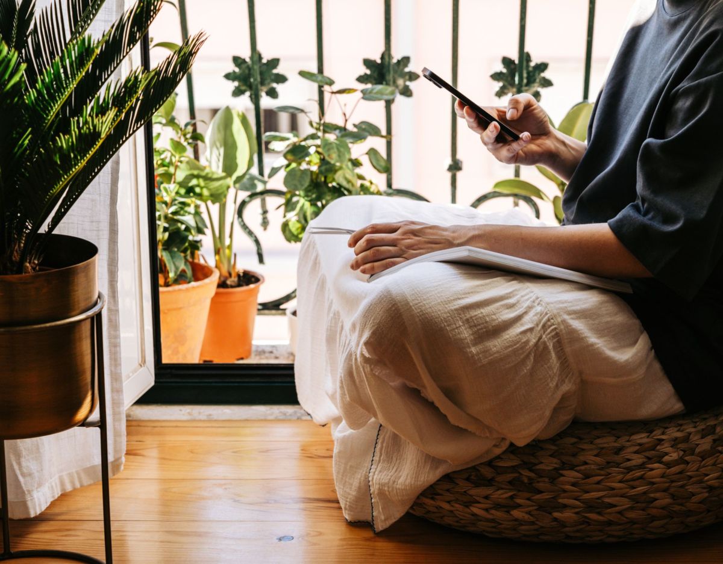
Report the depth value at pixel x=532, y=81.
1.91 m
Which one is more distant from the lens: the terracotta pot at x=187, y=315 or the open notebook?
the terracotta pot
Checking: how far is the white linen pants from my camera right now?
1.23 m
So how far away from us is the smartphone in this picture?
1.48 m
